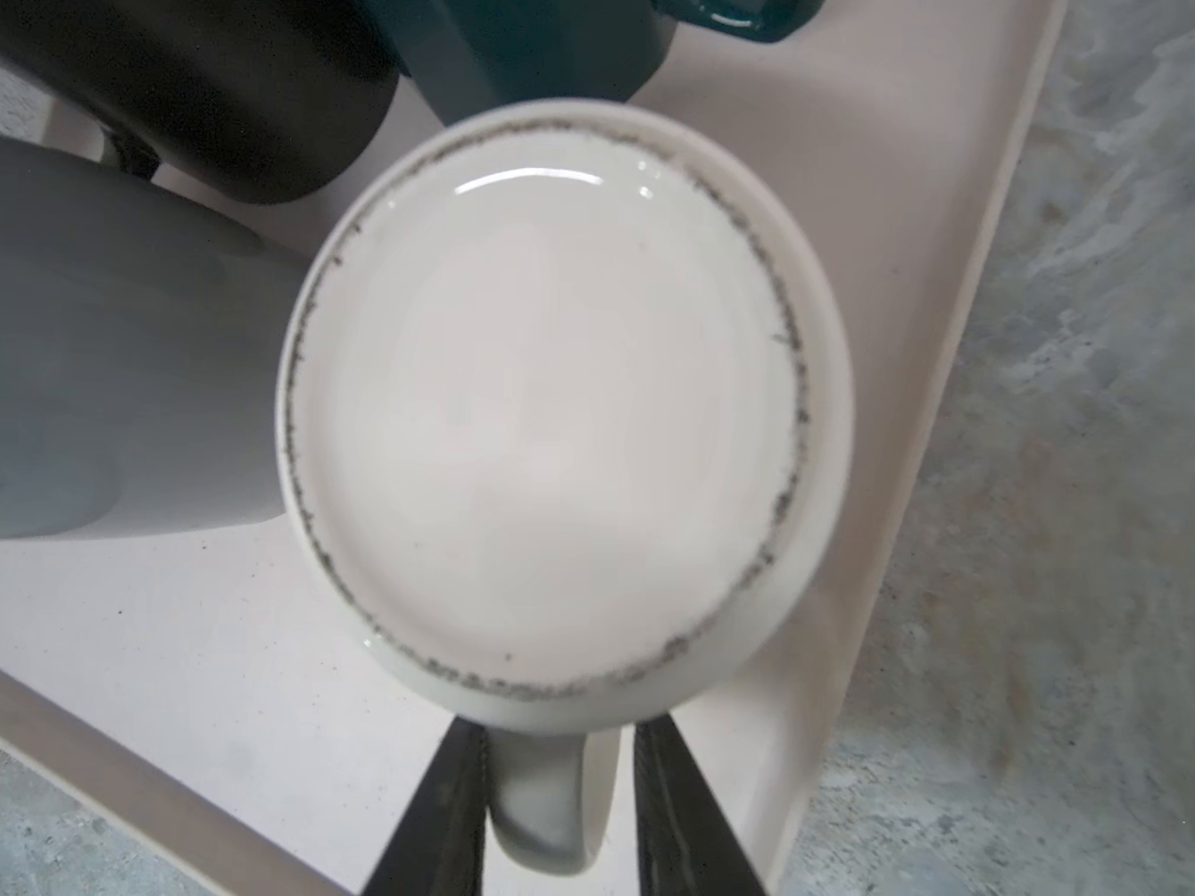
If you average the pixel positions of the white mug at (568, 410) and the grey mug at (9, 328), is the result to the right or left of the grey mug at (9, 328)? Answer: Right.
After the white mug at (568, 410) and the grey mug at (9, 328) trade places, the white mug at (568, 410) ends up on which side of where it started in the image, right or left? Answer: Left.
